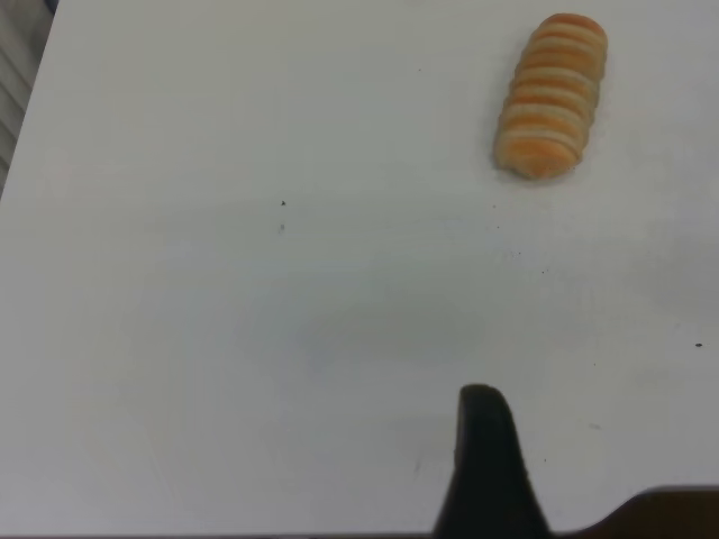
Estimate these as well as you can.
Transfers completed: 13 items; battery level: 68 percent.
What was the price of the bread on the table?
The price of the bread cannot be determined from the photo.
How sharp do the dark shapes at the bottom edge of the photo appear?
The dark shapes at the bottom edge appear blurred and out of focus.
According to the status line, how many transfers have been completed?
The status line states that 13 items have been transferred.
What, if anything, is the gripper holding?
Nothing visible
How long would a straight line from the long bread at (551, 94) to pixel (412, 110) be?
Around 10.9 cm
How far off is the long bread at (551, 94) from whoever took this picture?
Around 49.9 cm
Roughly how far is pixel (511, 157) from pixel (119, 400) in the actual scene?
Around 31.6 cm
